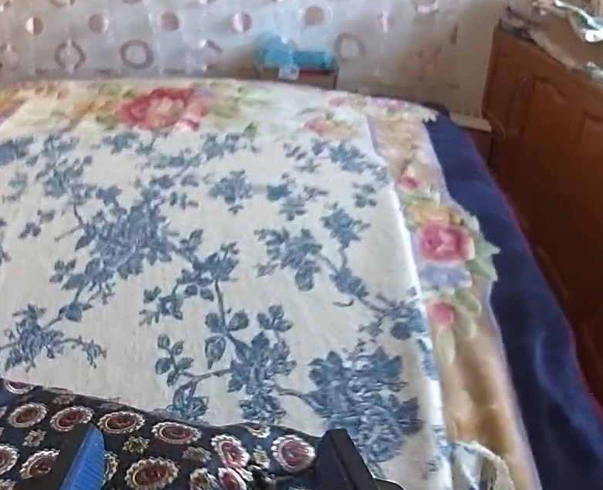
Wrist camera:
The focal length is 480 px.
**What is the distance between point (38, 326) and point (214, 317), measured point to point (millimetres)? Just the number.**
90

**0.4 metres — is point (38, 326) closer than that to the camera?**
yes

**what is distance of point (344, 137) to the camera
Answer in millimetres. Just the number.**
1126

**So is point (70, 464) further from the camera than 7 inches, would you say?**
no

